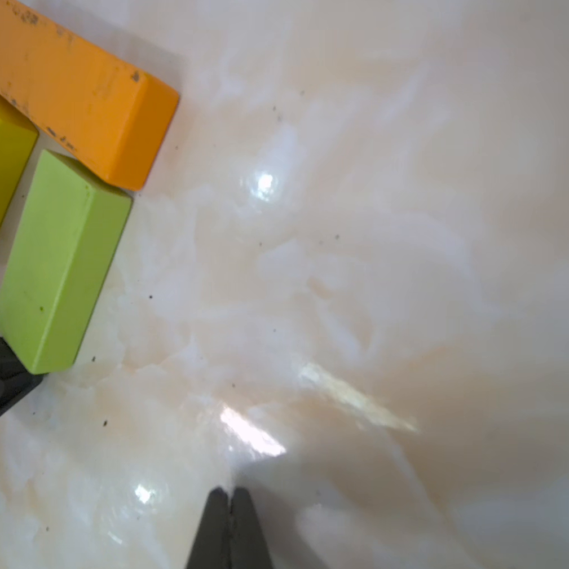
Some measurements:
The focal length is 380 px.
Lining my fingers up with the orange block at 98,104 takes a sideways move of 39 mm to the left.
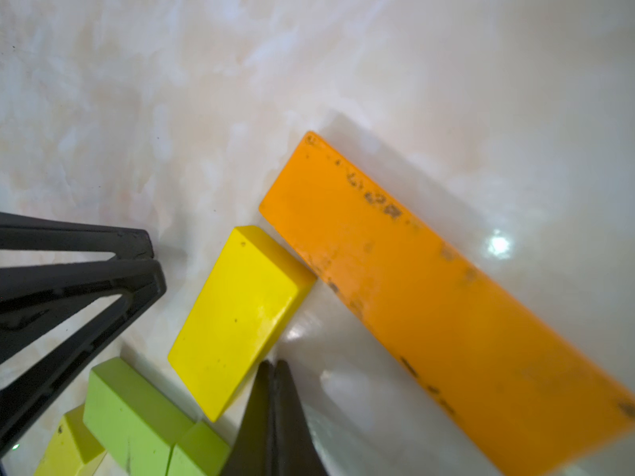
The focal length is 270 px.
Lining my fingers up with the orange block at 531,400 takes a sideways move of 51 mm to the right.
